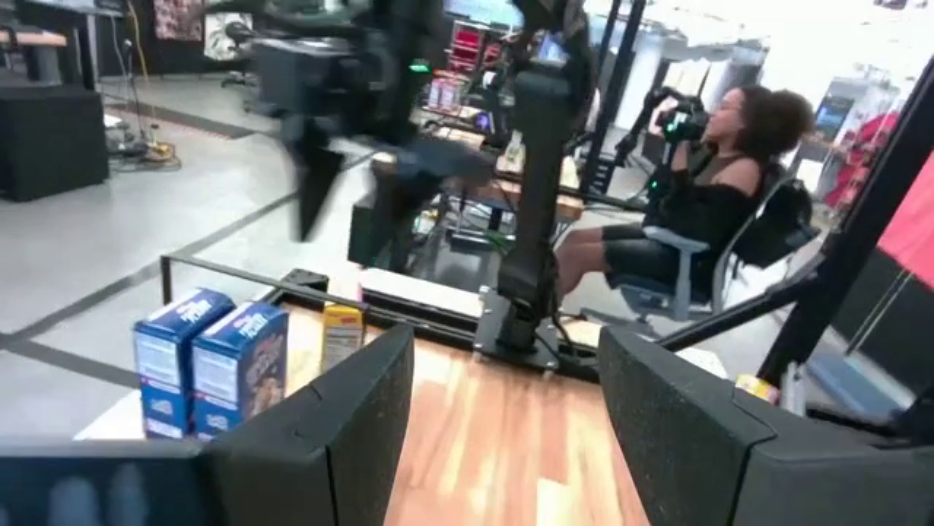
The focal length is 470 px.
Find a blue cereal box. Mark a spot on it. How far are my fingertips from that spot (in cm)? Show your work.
Where the fingertips would meet: pixel (513, 349), depth ≈ 11.0 cm
Blue cereal box: pixel (167, 330), depth ≈ 36.1 cm
Forward = object depth - fingertip depth = 36.1 - 11.0 = 25.1 cm
Right of the fingertips ≈ -24.4 cm
Down from the fingertips ≈ 3.1 cm
Total distance = √(forward² + right² + down²) = √(25.1² + (-24.4)² + 3.1²) = 35.1 cm
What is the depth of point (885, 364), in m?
2.782
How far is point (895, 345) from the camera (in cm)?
275.4
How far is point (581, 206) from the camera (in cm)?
169.2
